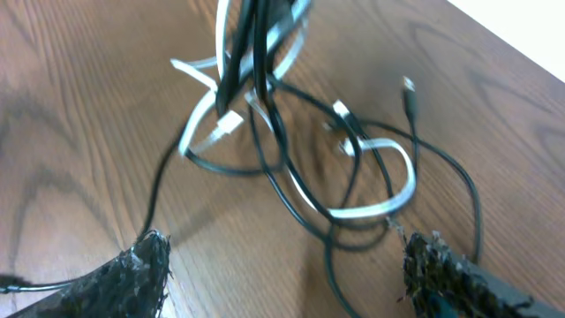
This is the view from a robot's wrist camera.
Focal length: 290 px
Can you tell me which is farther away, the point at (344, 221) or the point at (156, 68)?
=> point at (156, 68)
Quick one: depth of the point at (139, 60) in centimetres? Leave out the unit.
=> 32.0
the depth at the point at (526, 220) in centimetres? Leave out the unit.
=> 26.7
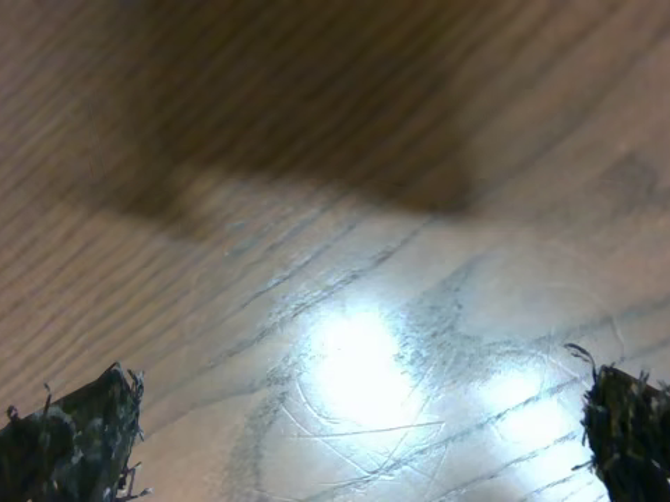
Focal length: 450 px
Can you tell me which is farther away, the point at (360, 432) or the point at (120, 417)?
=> point at (360, 432)
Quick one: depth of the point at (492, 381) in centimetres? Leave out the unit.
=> 15.2
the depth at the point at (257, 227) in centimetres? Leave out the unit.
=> 14.3
